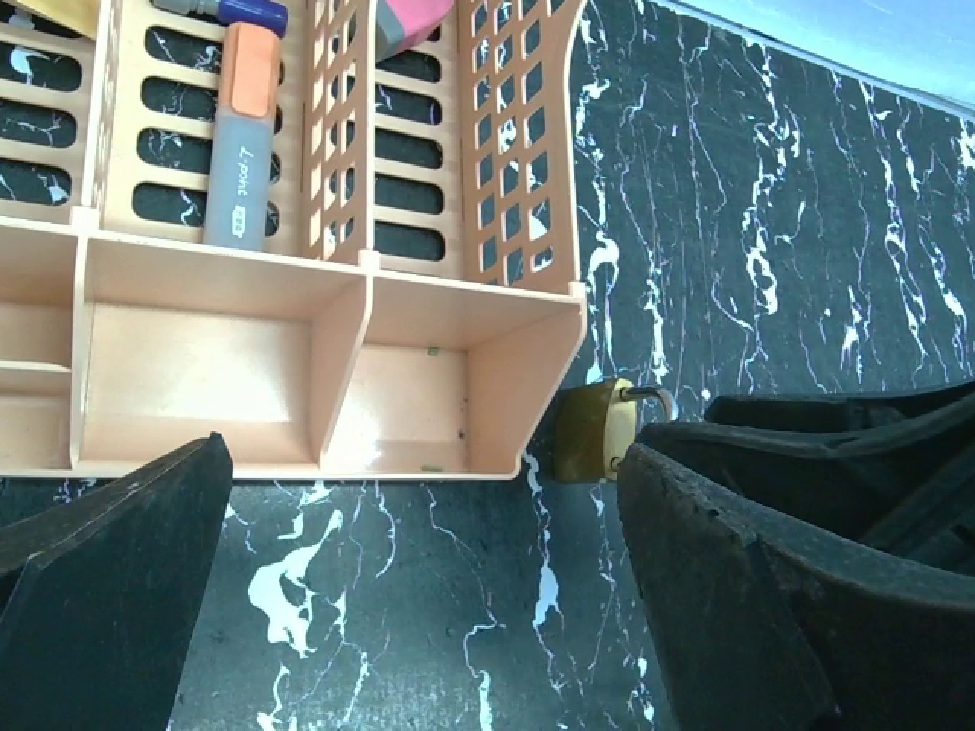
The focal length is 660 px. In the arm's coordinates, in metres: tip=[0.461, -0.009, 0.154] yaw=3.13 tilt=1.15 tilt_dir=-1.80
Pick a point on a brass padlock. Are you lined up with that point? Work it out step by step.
Brass padlock: pixel (594, 433)
Going straight down, the gripper lands at: (306, 474)
Error right in the picture ≈ 0.138 m
Error up in the picture ≈ 0.023 m
Picture right, in the arm's axes = (cos(yaw), sin(yaw)) = (cos(3.13), sin(3.13)) = (-1.000, 0.012)
Picture up, in the arm's axes = (-sin(yaw), cos(yaw)) = (-0.012, -1.000)
Move = error right × picture right + error up × picture up = 0.138 × (-1.000, 0.012) + 0.023 × (-0.012, -1.000) = (-0.138, -0.021) m
Goal = tip + move = (0.461, -0.009) + (-0.138, -0.021) = (0.323, -0.030) m
Length of the move = √((-0.138)² + (-0.021)²) = 0.140 m
Lined up (within 0.02 m)? 0.140 ≥ 0.02, so no
